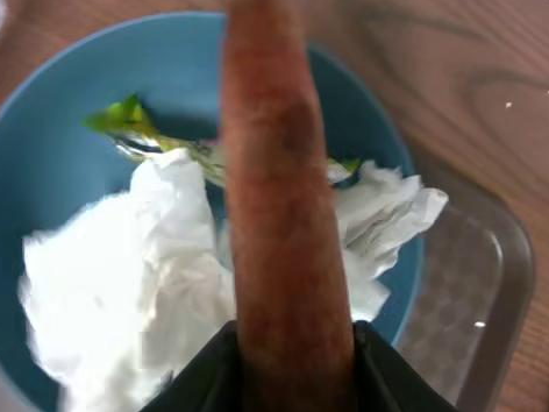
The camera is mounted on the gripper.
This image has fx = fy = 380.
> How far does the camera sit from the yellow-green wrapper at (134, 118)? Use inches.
7.6 inches from the camera.
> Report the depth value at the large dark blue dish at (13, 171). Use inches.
Approximately 6.6 inches.
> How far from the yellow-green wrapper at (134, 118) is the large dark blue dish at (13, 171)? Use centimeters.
Somewhere around 5.7 centimeters.
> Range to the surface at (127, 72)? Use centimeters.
18.5 centimeters.
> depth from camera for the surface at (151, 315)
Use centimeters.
It's 13.2 centimeters away.
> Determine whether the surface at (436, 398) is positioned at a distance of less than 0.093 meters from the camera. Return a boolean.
true
